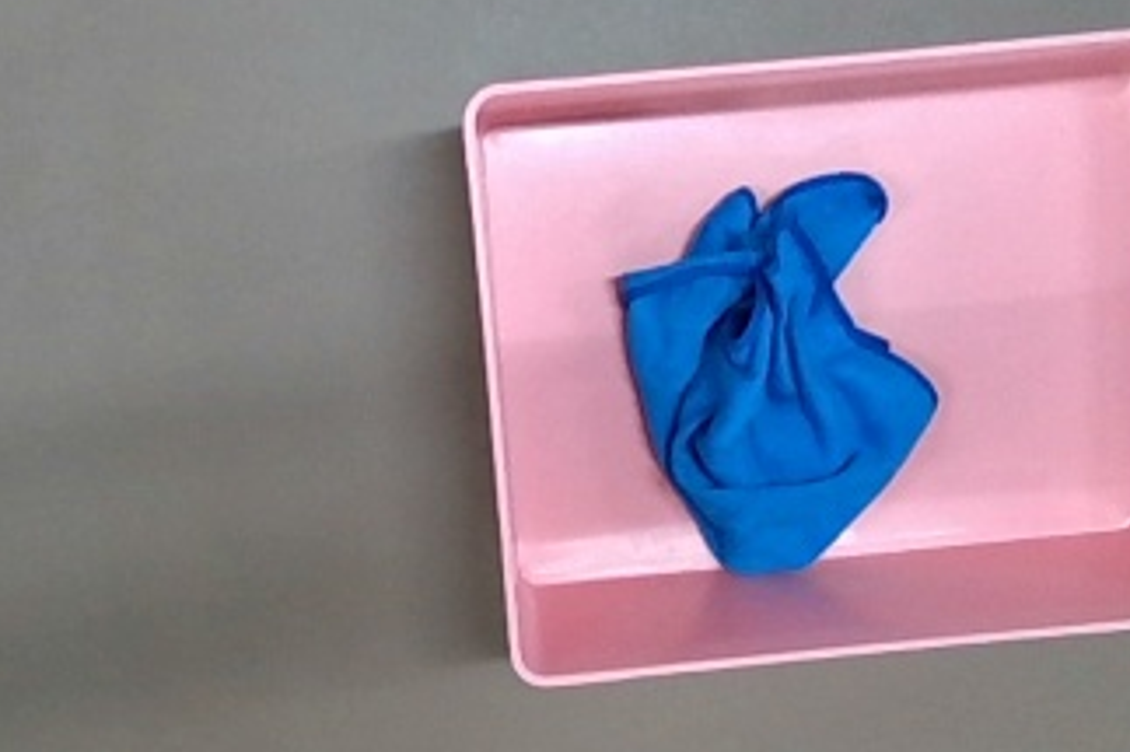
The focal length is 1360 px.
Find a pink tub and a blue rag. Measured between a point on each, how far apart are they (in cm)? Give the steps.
Pink tub: at (1075, 260), depth ≈ 62.2 cm
Blue rag: at (788, 410), depth ≈ 60.4 cm
Gap in the image plane ≈ 15.4 cm
Depth gap = 62.2 - 60.4 = 1.8 cm
Straight-line distance = √(gap in the image plane² + depth gap²) = √(15.4² + 1.8²) = 15.5 cm
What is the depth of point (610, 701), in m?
0.655
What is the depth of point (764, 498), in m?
0.608
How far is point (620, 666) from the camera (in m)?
0.556
